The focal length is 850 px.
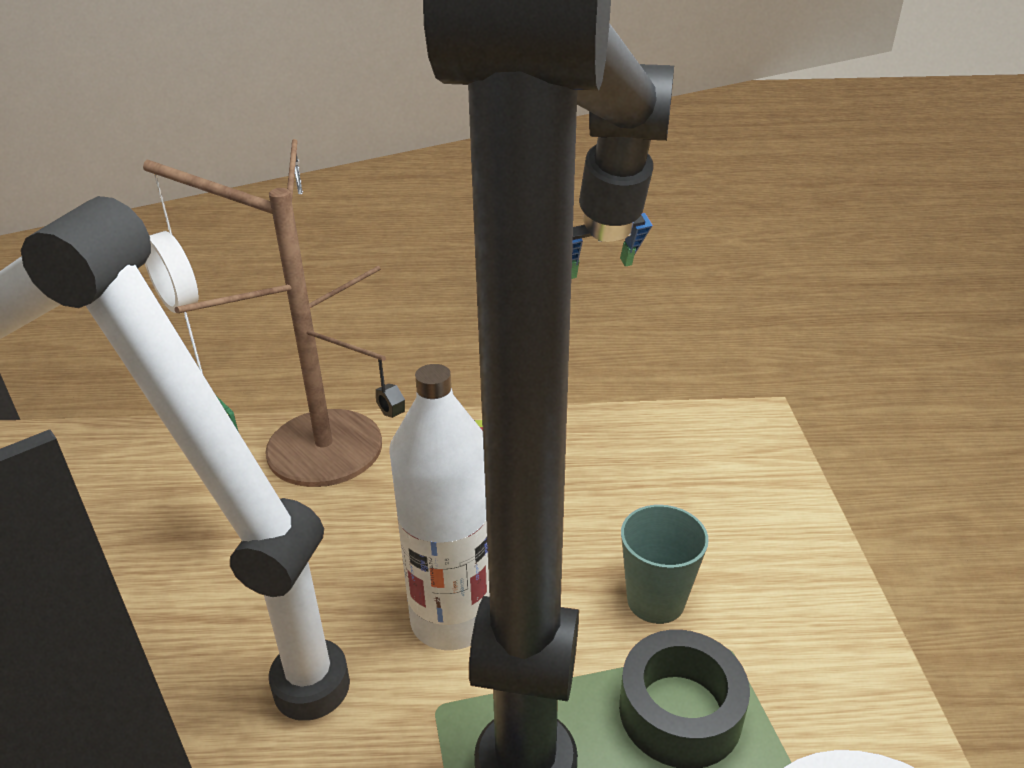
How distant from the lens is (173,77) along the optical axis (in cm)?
327.1

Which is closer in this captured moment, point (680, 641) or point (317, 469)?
point (680, 641)

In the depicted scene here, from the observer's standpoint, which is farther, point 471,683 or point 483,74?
point 471,683

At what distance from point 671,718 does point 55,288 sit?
59.6cm

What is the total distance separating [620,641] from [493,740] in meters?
0.19

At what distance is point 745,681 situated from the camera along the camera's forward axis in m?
0.78

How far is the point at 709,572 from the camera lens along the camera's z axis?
3.106ft

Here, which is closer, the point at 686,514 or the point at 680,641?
the point at 680,641

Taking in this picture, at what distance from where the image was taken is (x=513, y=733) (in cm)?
67.8

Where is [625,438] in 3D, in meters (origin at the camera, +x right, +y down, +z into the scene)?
(0.152, 0.073, 1.140)

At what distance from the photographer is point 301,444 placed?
1.11m

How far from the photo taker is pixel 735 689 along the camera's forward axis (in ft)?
2.52

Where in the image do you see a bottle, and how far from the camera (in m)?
(441,512), 0.754 m

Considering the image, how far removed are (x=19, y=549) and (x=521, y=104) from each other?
11.47 inches

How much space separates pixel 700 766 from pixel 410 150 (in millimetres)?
3531

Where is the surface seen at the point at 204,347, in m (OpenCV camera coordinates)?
(-0.930, -0.110, 2.582)

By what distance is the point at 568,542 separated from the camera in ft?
3.23

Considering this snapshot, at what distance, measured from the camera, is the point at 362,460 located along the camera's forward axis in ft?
3.57
